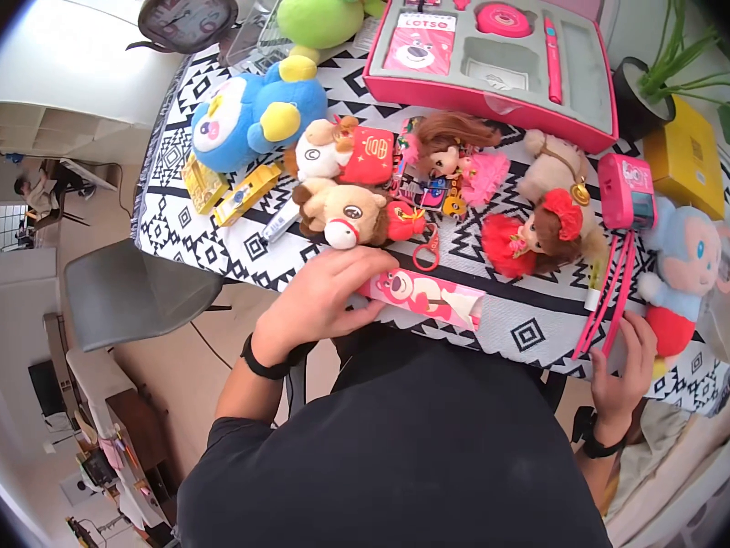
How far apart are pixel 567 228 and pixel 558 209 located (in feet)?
0.07

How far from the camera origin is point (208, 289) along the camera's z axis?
2.639 ft

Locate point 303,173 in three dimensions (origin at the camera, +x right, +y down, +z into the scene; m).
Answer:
(-0.074, -0.122, 0.319)

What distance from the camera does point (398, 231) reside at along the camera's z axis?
1.014 feet

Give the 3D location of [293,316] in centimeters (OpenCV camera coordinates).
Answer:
(-7.8, 4.6, 29.8)

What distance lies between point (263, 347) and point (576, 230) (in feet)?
1.21

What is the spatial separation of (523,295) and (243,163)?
1.380 feet

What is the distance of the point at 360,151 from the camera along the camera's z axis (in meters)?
0.31

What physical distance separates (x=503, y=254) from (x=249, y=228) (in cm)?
36.5

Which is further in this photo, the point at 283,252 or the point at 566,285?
the point at 283,252

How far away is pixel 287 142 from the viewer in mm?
327

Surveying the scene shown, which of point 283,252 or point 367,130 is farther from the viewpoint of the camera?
point 283,252

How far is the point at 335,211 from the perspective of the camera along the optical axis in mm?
296

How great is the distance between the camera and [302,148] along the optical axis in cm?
31.0

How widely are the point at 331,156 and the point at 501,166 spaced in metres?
0.19

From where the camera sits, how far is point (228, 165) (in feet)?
1.15

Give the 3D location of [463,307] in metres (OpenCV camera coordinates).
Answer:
(0.100, 0.034, 0.272)

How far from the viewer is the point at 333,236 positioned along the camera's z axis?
0.30 m

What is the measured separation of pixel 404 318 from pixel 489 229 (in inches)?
6.10

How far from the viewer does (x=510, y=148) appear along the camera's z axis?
0.30 meters
